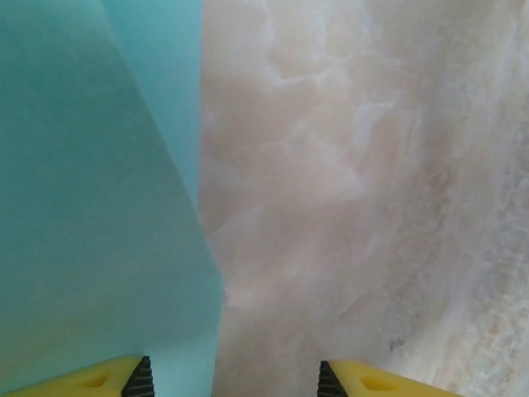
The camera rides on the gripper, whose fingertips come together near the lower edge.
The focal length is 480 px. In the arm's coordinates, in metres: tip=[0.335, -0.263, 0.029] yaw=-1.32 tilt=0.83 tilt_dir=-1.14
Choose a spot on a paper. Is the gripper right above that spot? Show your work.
Paper: at (30, 200)
Where the gripper would land: (183, 349)
Offset right in the picture ≈ -0.028 m
Offset up in the picture ≈ 0.040 m
Picture right, in the arm's axes = (cos(yaw), sin(yaw)) = (cos(-1.32), sin(-1.32)) = (0.248, -0.969)
Picture up, in the arm's axes = (-sin(yaw), cos(yaw)) = (0.969, 0.248)
Move = offset right · picture right + offset up · picture up = -0.028 · (0.248, -0.969) + 0.040 · (0.969, 0.248) = (0.032, 0.037) m
New position = tip + move = (0.335, -0.263) + (0.032, 0.037) = (0.367, -0.226) m
Length of the move = √(0.032² + 0.037²) = 0.049 m
Lined up (within 0.02 m)? 0.049 ≥ 0.02, so no
